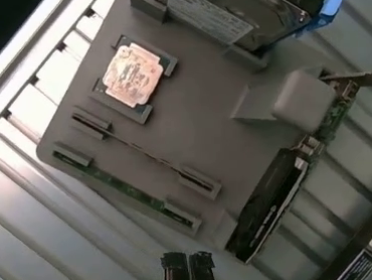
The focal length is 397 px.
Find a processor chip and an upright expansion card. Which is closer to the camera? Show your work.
Processor chip: pixel (136, 72), depth ~ 34.2 cm
Upright expansion card: pixel (275, 189), depth ~ 29.6 cm
Comparison: 29.6 < 34.2
Answer: upright expansion card
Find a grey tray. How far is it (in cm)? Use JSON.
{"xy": [225, 129], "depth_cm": 36.2}
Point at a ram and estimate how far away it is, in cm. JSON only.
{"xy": [130, 186], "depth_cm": 35.4}
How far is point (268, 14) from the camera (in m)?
0.230
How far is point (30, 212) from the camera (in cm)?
36.8
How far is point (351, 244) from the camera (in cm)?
36.5
